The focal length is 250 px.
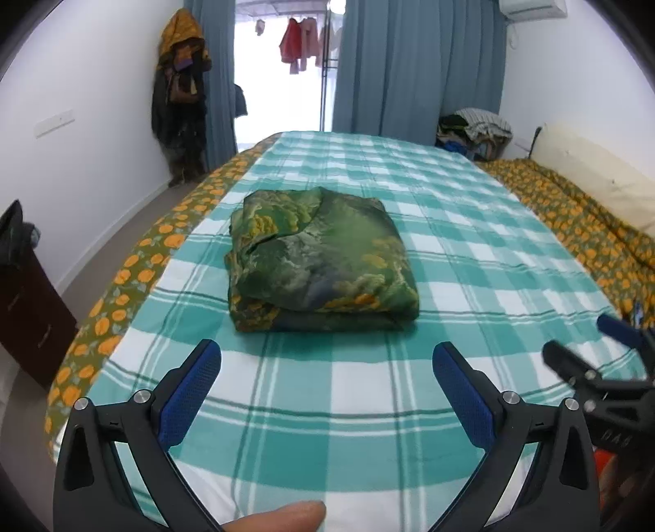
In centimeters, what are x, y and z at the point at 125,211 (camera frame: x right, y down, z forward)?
(-154.1, -45.8, 144.8)

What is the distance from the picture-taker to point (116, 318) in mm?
276

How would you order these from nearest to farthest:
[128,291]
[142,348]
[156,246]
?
[142,348], [128,291], [156,246]

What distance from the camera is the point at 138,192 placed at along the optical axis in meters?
1.554

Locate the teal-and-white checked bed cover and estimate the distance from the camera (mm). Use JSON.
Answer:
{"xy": [470, 253], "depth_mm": 441}

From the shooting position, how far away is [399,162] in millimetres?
981

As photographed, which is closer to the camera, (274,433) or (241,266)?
(274,433)

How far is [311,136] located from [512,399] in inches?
56.78

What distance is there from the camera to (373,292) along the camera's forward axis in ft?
0.824

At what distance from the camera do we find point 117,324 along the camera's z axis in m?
0.267

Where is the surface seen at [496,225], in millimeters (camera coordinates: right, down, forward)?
(468, -126, 572)

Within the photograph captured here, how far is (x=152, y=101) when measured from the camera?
4.503 feet

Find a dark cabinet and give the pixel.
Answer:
(28, 306)

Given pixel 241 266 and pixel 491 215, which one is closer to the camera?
pixel 241 266

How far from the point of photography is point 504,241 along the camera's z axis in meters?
0.504

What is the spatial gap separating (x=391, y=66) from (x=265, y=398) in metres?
2.309

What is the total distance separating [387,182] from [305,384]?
702 mm

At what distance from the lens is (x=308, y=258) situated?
0.259 meters

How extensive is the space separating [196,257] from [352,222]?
25.6cm
